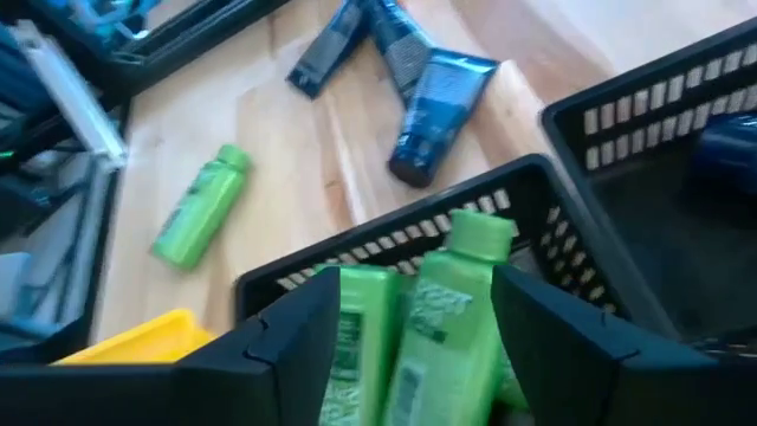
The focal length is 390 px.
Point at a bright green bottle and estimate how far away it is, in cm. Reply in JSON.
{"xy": [193, 224], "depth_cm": 26.7}
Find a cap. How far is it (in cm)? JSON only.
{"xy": [479, 238], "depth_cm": 13.9}
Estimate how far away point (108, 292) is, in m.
0.302
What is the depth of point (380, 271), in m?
0.156
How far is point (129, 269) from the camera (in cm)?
30.5
